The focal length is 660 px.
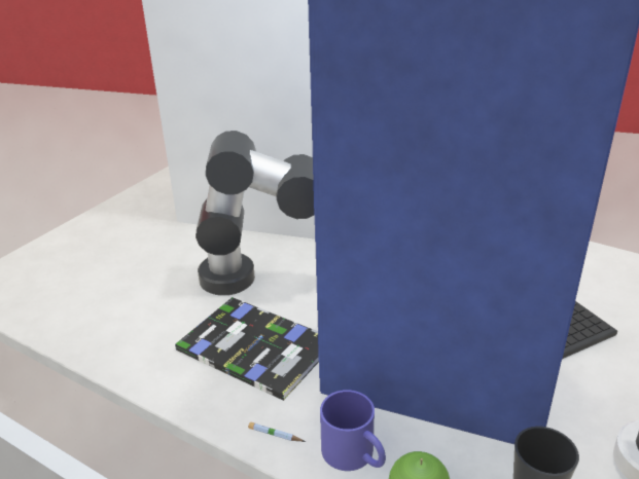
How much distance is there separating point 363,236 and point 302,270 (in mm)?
489

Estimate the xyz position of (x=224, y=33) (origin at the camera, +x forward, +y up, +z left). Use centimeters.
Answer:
(124.5, 39.1, 17.9)

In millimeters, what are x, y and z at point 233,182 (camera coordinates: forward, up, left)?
(1149, 100, 151)

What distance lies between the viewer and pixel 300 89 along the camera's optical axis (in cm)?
126.5

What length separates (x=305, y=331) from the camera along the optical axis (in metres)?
1.155

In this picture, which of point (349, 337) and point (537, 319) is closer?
point (537, 319)

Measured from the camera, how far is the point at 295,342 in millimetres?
1130

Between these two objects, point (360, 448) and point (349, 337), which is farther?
point (349, 337)

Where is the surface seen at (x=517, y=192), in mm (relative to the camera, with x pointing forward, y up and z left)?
(753, 54, -226)

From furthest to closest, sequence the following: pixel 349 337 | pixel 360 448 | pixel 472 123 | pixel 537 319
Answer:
pixel 349 337 → pixel 360 448 → pixel 537 319 → pixel 472 123

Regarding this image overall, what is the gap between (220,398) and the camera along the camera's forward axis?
104.2 centimetres

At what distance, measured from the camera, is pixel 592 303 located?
4.021 ft

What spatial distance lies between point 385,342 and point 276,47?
0.611 metres

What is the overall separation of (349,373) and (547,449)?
0.300m

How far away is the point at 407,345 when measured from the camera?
3.050ft

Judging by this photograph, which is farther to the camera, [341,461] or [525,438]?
[341,461]

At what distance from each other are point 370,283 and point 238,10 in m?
0.619

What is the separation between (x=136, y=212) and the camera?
1.558m

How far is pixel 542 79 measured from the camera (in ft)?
2.230

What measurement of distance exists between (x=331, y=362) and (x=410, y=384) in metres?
0.122

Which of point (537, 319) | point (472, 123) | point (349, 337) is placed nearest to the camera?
point (472, 123)

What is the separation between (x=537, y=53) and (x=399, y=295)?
1.190ft

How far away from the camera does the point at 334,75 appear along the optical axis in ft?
2.496
